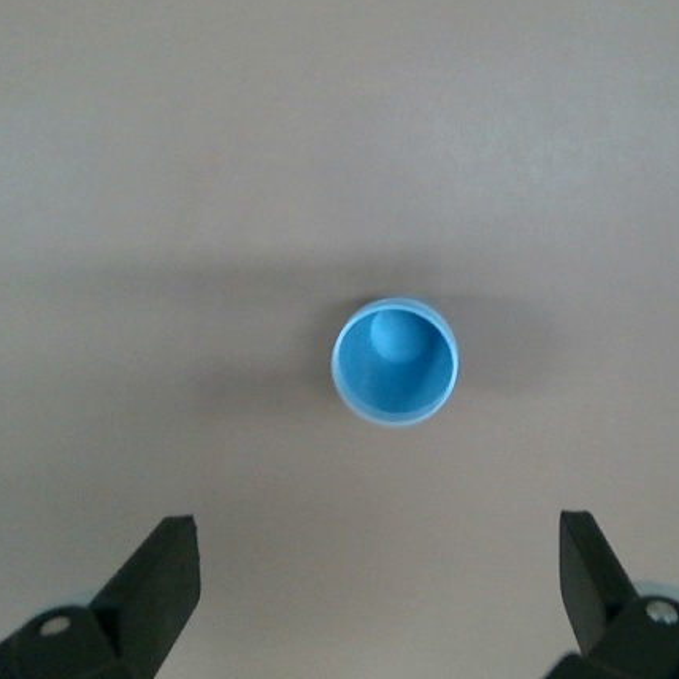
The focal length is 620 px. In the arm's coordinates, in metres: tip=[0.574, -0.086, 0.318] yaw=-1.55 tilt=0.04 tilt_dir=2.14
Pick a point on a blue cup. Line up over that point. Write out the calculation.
Blue cup: at (395, 346)
Where the gripper would land: (413, 324)
Gap right in the picture ≈ -0.014 m
Gap up in the picture ≈ -0.017 m
Picture right, in the arm's axes = (cos(yaw), sin(yaw)) = (cos(-1.55), sin(-1.55)) = (0.021, -1.000)
Picture up, in the arm's axes = (-sin(yaw), cos(yaw)) = (1.000, 0.021)
Move = gap right × picture right + gap up × picture up = -0.014 × (0.021, -1.000) + (-0.017) × (1.000, 0.021) = (-0.017, 0.014) m
New position = tip + move = (0.574, -0.086) + (-0.017, 0.014) = (0.557, -0.072) m
Length of the move = √((-0.017)² + 0.014²) = 0.022 m
Lined up to begin with (within 0.02 m)? 0.022 ≥ 0.02, so no
